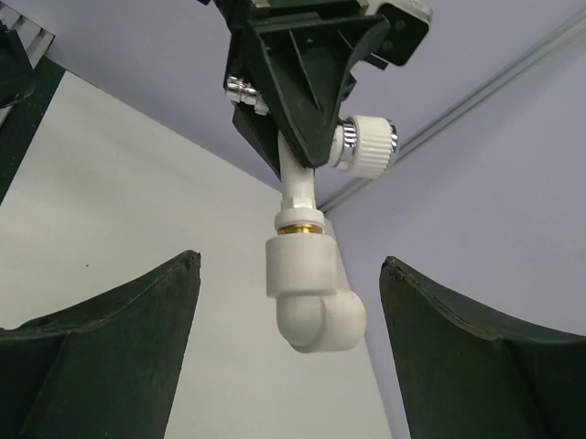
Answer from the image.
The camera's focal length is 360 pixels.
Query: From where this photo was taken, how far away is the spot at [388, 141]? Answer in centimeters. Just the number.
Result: 21.0
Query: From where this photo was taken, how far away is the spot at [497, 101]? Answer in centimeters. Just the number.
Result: 78.1
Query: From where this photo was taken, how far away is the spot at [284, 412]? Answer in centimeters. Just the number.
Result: 52.2
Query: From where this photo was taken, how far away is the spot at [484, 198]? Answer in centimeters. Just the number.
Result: 72.4
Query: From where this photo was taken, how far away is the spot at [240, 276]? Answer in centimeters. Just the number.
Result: 61.7
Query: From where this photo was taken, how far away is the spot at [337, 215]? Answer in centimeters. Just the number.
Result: 100.5
